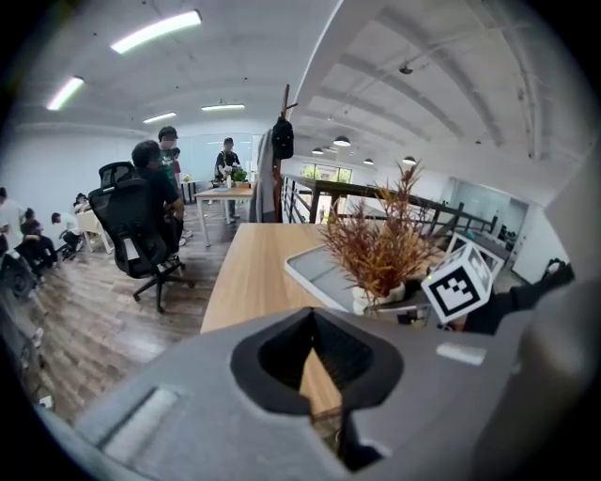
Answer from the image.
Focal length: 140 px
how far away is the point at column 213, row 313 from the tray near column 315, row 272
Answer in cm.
29.4

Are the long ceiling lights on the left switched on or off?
The long ceiling lights are switched on.

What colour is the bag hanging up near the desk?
The hanging bag is black.

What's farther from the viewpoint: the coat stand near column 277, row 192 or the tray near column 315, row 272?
coat stand

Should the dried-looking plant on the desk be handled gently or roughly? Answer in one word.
Gently

